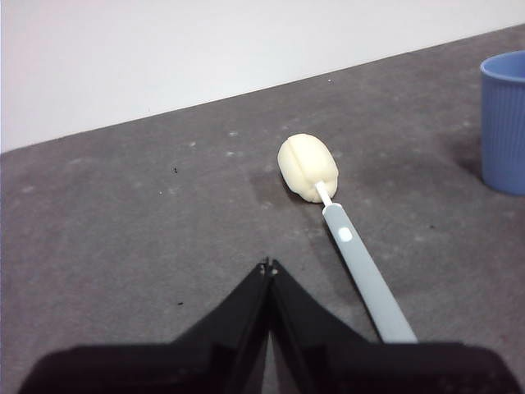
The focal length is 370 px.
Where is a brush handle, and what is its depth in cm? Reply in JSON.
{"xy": [392, 326], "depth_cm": 22.9}
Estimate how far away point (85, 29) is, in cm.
61.4
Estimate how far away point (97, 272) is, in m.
0.342
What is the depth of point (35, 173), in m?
0.563
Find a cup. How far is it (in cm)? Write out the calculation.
Pixel: (504, 159)
Opposite edges: (502, 54), (502, 190)
Apparent size = 190 - 54 = 136 px
Physical size: about 12.0 cm
Depth = focal length * physical size / apparent size = 370 * 12.0 / 136 = 32.6 cm
